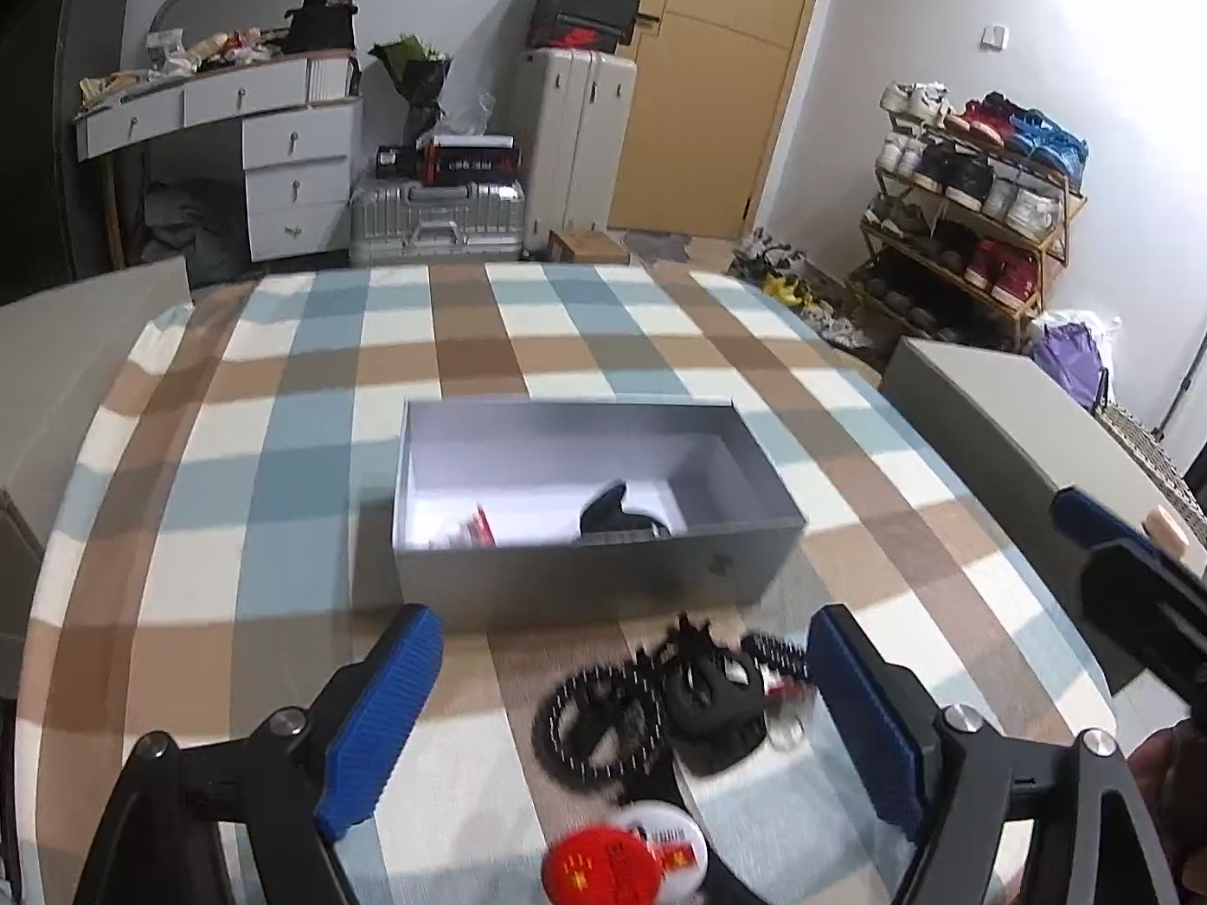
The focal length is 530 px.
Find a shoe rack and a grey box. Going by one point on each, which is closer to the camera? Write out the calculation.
Shoe rack: pixel (1054, 251), depth: about 101.6 cm
Grey box: pixel (535, 462), depth: about 29.6 cm
Compare the depths: 29.6 < 101.6
Answer: grey box
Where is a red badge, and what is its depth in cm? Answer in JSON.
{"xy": [602, 876], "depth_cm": 15.3}
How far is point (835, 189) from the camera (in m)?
1.906
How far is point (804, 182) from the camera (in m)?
2.067
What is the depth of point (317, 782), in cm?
5.7
